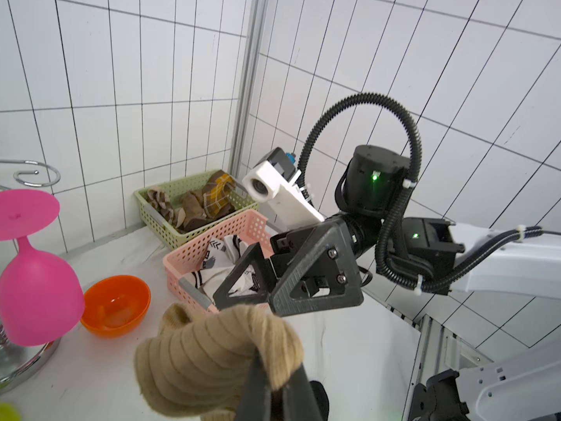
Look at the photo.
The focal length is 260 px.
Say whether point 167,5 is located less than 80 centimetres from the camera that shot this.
Yes.
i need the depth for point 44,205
26.6 centimetres.
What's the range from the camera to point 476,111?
51.4 centimetres.
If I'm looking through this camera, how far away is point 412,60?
54.7 centimetres.
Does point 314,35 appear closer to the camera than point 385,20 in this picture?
No.
